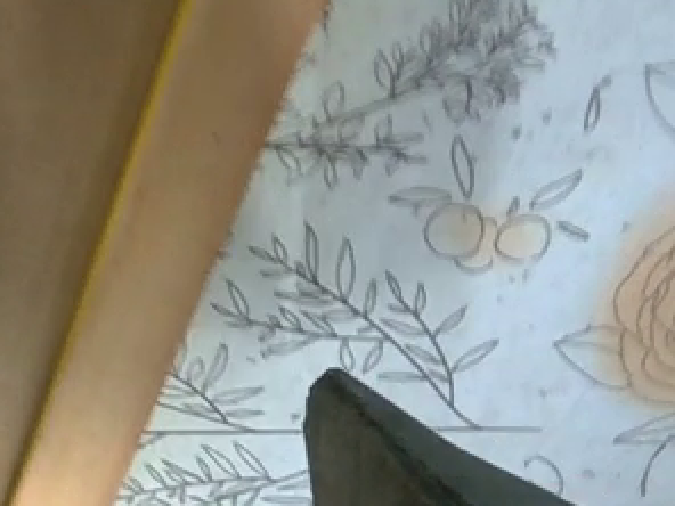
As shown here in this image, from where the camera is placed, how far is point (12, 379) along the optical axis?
152 millimetres

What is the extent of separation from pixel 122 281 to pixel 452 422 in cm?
6.5

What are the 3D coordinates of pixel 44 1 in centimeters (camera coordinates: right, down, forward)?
(-3.8, -3.3, 12.4)

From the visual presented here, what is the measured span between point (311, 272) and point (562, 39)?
0.05 meters

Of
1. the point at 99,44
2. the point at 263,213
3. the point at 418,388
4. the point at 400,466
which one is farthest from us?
the point at 418,388

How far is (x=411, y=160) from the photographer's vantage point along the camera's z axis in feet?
0.49

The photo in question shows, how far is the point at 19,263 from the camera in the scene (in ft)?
0.47

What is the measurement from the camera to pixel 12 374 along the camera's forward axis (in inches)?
5.96

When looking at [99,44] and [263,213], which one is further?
[263,213]

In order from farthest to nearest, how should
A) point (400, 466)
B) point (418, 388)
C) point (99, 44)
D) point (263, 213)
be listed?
point (418, 388) → point (263, 213) → point (99, 44) → point (400, 466)

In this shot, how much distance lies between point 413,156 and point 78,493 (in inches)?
3.06

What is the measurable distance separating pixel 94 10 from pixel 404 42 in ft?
0.14

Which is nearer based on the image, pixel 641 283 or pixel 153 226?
pixel 153 226

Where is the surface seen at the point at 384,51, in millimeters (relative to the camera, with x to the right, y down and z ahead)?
(6, -28, 140)

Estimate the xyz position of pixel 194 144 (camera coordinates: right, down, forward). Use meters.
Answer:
(-0.020, -0.015, 0.135)

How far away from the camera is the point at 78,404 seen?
0.501 ft

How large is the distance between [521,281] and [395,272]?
0.77 inches

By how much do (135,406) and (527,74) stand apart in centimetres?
7.7

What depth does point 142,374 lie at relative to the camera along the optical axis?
0.15m

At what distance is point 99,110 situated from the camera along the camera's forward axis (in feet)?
0.44

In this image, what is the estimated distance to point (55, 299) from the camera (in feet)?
0.48

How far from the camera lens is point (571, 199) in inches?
6.18
